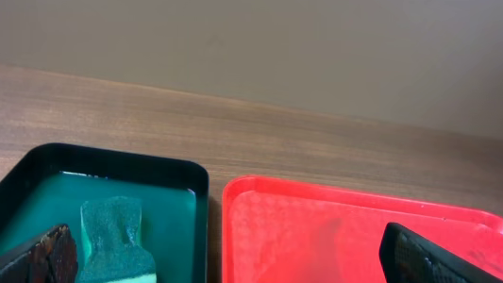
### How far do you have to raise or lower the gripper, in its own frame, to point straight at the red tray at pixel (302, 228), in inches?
down by 7.1 in

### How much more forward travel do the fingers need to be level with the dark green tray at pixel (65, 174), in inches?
about 8.4 in

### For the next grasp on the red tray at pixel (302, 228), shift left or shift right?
right

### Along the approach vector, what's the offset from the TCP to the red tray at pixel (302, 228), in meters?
about 0.193 m

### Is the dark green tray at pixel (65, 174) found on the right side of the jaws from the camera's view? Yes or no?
no

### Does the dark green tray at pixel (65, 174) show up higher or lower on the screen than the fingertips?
higher

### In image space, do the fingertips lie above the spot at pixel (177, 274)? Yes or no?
yes

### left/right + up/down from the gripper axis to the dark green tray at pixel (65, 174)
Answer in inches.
left by 7.2 in and down by 4.7 in

